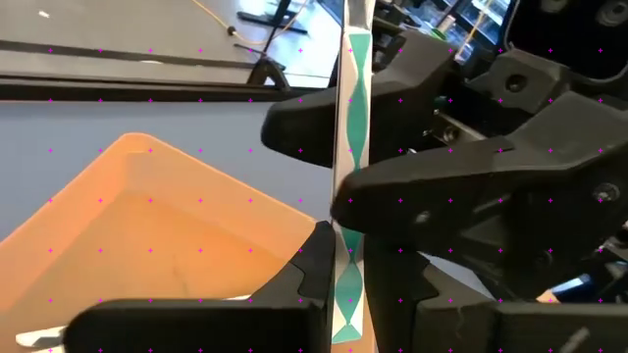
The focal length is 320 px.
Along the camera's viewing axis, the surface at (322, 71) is 9 ft out.
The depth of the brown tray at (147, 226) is 1 ft.
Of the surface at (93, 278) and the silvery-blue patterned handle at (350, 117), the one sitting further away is the surface at (93, 278).
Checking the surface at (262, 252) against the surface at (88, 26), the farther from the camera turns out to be the surface at (88, 26).
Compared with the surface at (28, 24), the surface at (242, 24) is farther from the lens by 4 ft.
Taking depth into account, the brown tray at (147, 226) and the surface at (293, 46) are 9 ft apart.
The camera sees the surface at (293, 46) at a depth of 9 ft.
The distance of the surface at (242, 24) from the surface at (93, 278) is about 9 ft.
